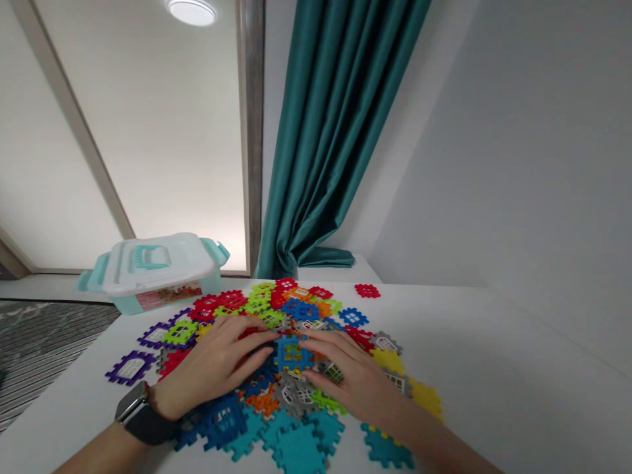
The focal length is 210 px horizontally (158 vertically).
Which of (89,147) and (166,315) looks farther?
(89,147)

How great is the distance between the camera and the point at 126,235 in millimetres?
1128

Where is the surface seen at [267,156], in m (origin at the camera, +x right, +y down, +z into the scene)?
(-0.223, -0.484, 0.907)

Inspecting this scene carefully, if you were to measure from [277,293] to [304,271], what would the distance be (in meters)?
0.526

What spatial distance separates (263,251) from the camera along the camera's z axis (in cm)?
104.8

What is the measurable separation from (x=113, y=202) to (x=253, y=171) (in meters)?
0.881

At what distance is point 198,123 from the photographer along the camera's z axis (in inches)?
34.35

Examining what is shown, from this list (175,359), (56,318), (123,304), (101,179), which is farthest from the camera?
(101,179)

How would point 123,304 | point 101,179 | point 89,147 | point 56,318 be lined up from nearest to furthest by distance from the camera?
point 123,304 → point 56,318 → point 89,147 → point 101,179

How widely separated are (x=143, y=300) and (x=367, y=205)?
1.076m

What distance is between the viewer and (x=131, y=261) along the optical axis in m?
0.356

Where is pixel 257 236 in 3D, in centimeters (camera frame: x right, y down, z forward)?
(-33.9, -0.4, 113.4)

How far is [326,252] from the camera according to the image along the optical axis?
3.994ft

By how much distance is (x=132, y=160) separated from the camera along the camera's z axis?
893 millimetres

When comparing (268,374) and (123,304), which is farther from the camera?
(123,304)

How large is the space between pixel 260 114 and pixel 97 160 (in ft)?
2.791

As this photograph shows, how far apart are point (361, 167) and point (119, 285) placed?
0.865m

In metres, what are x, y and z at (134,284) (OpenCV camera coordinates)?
(-0.299, 0.106, 0.296)

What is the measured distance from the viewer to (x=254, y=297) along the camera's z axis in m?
0.461

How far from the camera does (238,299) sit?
0.449 metres

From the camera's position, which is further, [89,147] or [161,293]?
[89,147]

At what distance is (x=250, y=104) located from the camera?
0.760 m

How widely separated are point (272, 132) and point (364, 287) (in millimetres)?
888
